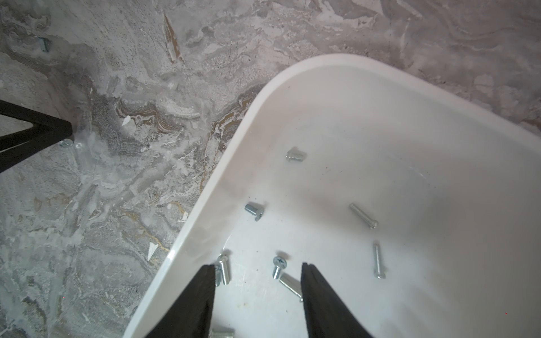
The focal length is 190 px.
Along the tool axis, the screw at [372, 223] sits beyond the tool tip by 5.4 cm.
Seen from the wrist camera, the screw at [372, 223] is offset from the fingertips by 8.9 cm right.
